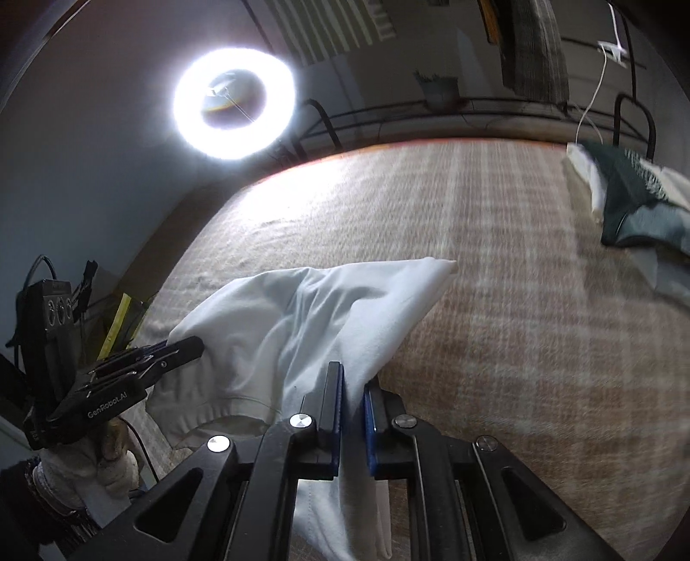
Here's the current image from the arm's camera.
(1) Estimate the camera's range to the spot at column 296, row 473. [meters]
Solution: 0.063 m
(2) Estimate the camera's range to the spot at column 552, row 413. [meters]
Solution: 0.125 m
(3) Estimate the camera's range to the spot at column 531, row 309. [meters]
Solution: 0.174 m
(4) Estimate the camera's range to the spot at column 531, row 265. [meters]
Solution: 0.194 m
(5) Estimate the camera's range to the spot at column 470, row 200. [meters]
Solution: 0.270 m
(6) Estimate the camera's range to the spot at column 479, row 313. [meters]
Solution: 0.192 m
